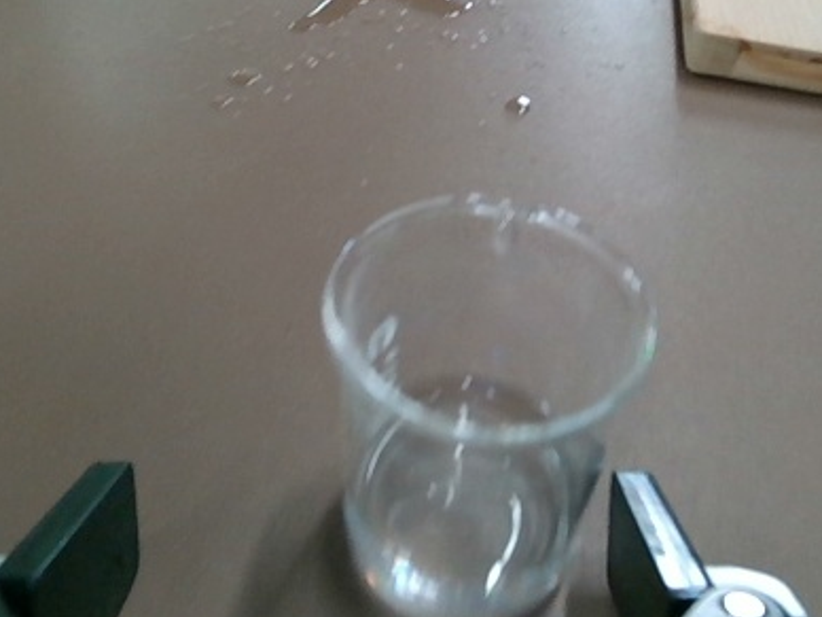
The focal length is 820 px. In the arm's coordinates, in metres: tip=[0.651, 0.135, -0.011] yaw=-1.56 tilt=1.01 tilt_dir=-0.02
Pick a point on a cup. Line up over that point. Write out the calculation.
Cup: pixel (492, 333)
Spot straight below the gripper: (379, 489)
Gap right in the picture: about 0.025 m
Gap up in the picture: about 0.040 m
Picture right, in the arm's axes = (cos(yaw), sin(yaw)) = (cos(-1.56), sin(-1.56)) = (0.011, -1.000)
Picture up, in the arm's axes = (-sin(yaw), cos(yaw)) = (1.000, 0.011)
Move = gap right * picture right + gap up * picture up = 0.025 * (0.011, -1.000) + 0.040 * (1.000, 0.011) = (0.040, -0.025) m
New position = tip + move = (0.651, 0.135) + (0.040, -0.025) = (0.691, 0.110) m
Length of the move = sqrt(0.040^2 + (-0.025)^2) = 0.047 m
Lined up before moving (within 0.02 m)? 0.047 >= 0.02, so no
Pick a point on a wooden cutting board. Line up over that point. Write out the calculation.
Wooden cutting board: pixel (797, 7)
Spot straight below the gripper: (379, 489)
Gap right in the picture: about 0.149 m
Gap up in the picture: about 0.187 m
Picture right, in the arm's axes = (cos(yaw), sin(yaw)) = (cos(-1.56), sin(-1.56)) = (0.011, -1.000)
Picture up, in the arm's axes = (-sin(yaw), cos(yaw)) = (1.000, 0.011)
Move = gap right * picture right + gap up * picture up = 0.149 * (0.011, -1.000) + 0.187 * (1.000, 0.011) = (0.189, -0.147) m
New position = tip + move = (0.651, 0.135) + (0.189, -0.147) = (0.840, -0.012) m
Length of the move = sqrt(0.189^2 + (-0.147)^2) = 0.239 m
Lined up before moving (within 0.02 m)? 0.239 >= 0.02, so no
